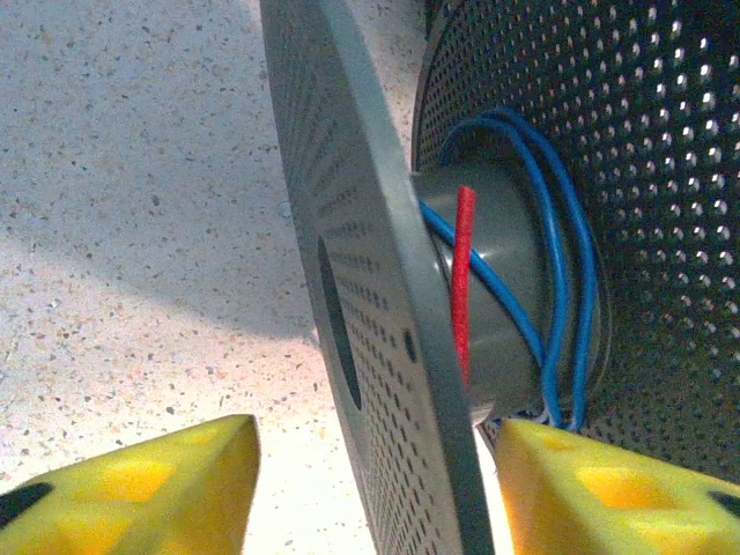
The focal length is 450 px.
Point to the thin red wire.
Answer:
(463, 265)

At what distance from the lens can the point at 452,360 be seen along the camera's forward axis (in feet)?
0.16

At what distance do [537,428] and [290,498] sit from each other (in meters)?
0.19

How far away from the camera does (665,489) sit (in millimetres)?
64

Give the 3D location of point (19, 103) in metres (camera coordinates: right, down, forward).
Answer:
(-0.168, -0.083, 0.214)

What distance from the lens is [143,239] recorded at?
0.22 metres

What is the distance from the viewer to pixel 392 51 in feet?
0.81

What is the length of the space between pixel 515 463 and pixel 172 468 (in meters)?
0.06

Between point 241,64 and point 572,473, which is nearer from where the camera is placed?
point 572,473

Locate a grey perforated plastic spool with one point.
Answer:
[357, 289]

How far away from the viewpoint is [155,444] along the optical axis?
7.7 centimetres

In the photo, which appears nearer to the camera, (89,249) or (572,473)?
(572,473)

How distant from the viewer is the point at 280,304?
23.5 cm

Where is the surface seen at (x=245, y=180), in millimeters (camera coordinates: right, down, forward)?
(-64, -50, 233)

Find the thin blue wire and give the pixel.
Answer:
(557, 265)

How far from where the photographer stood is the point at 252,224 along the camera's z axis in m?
0.23

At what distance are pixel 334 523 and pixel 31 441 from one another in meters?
0.15

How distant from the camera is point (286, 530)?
23.4 cm
